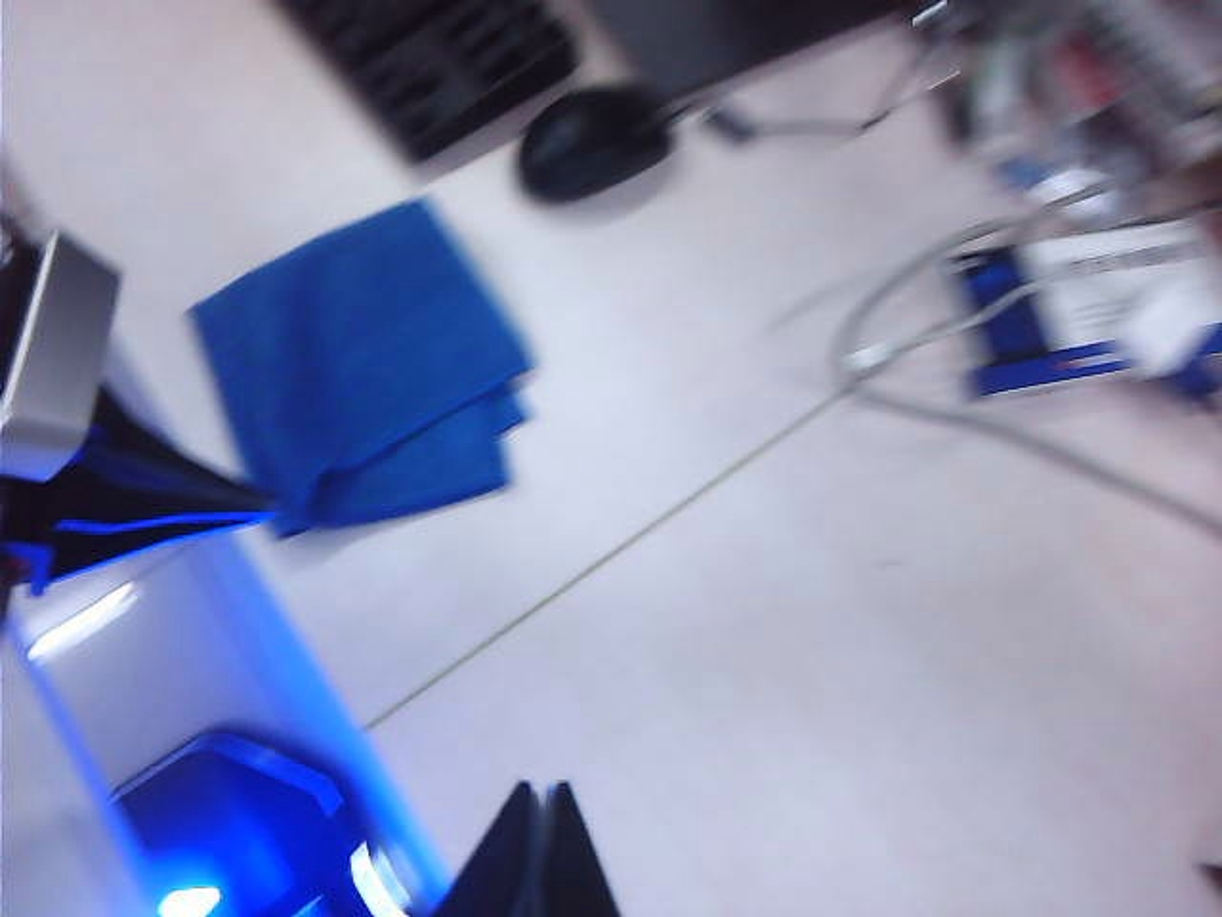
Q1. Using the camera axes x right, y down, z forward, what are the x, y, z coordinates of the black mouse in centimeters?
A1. (-1.6, -19.8, 54.4)

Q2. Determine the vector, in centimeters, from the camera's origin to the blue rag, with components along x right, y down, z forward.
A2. (-14.7, -5.4, 50.1)

